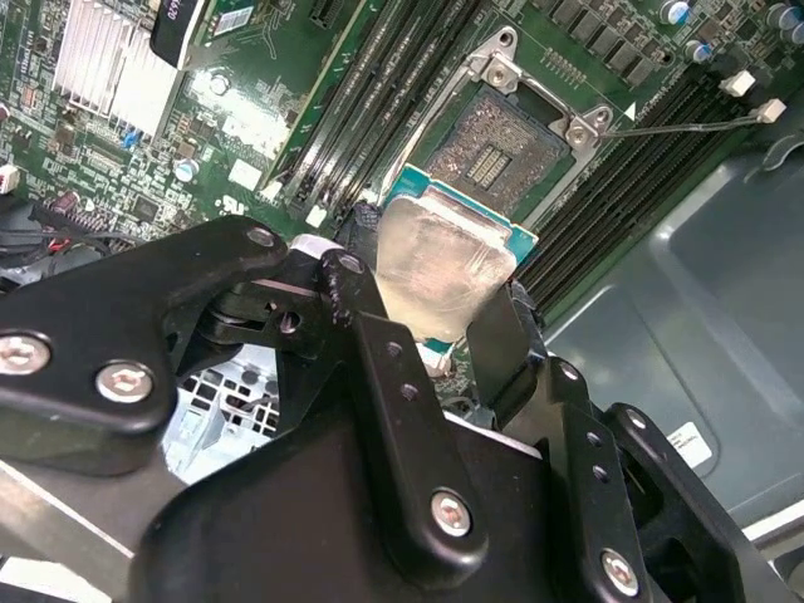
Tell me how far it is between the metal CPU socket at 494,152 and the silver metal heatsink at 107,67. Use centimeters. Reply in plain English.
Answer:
Taking depth into account, the metal CPU socket at 494,152 and the silver metal heatsink at 107,67 are 17.1cm apart.
